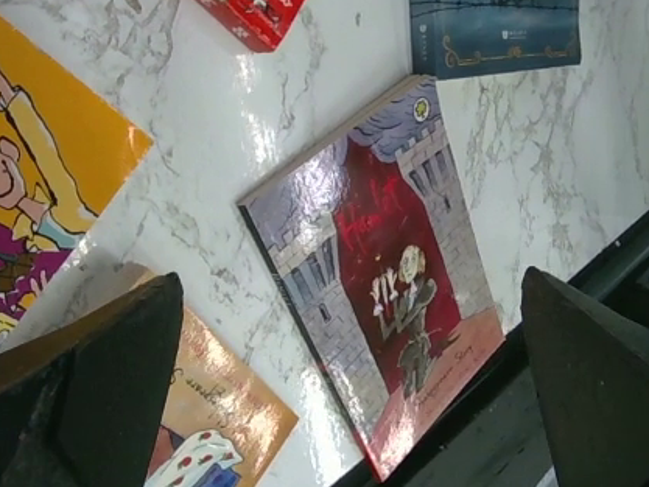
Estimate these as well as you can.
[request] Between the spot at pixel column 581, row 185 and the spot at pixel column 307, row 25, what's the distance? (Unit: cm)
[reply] 31.5 centimetres
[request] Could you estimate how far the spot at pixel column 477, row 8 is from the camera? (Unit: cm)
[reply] 33.2 centimetres
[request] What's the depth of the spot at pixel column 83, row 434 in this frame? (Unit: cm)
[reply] 9.9 centimetres
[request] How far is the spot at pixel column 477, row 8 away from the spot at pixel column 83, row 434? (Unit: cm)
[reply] 30.9 centimetres
